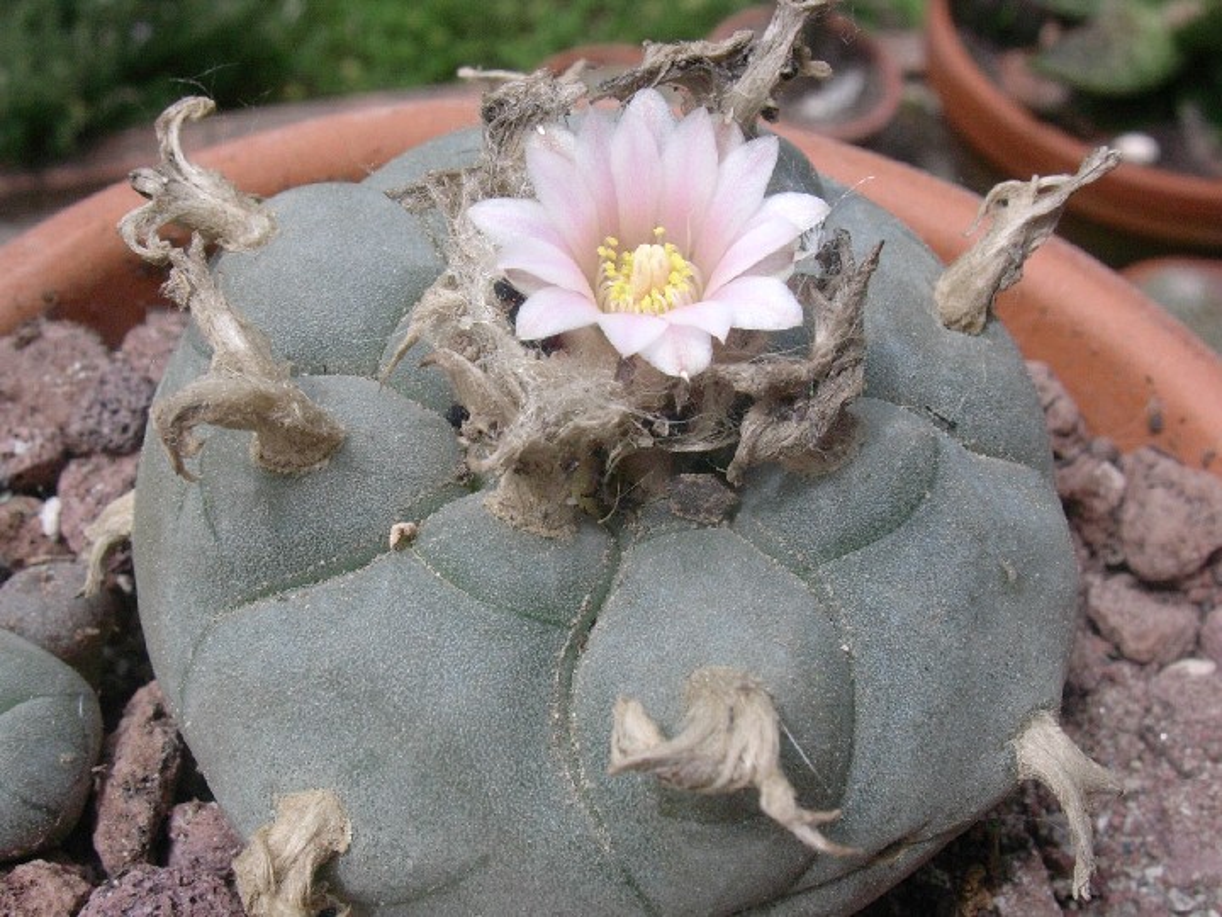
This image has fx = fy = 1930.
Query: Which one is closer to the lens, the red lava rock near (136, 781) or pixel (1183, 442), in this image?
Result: The red lava rock near (136, 781)
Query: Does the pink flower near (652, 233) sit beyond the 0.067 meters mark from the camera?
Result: Yes
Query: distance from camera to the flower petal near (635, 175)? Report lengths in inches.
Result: Approximately 5.4 inches
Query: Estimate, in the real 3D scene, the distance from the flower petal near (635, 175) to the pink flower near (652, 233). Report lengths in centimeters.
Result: Approximately 0.5 centimeters
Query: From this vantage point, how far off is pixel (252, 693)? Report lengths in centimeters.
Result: Approximately 13.4 centimeters
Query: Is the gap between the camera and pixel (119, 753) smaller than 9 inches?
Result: Yes
